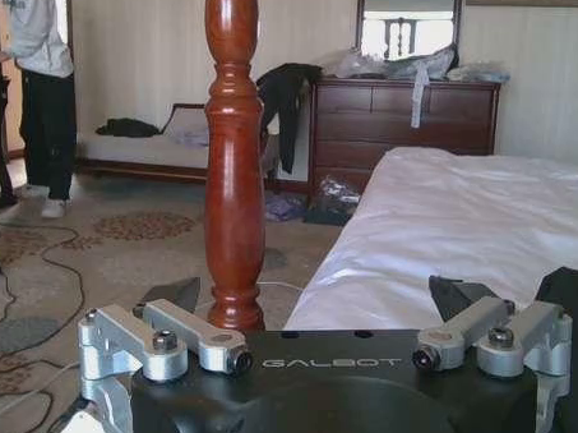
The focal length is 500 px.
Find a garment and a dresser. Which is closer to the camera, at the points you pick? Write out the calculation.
Garment: pixel (38, 50), depth ≈ 293.0 cm
Dresser: pixel (361, 116), depth ≈ 323.2 cm
Compare the depths: 293.0 < 323.2
Closer to the camera: garment
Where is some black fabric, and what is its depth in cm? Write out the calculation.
Location: (121, 127)
Opposite edges: (104, 125), (159, 130)
Size in the image = √((159 − 104)² + (130 − 125)²) = 55 px
True size ≈ 42.7 cm
Distance from the camera = focal length × true size ÷ size in the image = 500 × 42.7 ÷ 55 = 388.2 cm
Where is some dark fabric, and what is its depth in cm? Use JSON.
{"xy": [55, 159], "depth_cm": 302.8}
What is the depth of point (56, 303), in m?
1.896
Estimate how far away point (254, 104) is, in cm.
75.5
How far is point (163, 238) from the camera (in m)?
2.707
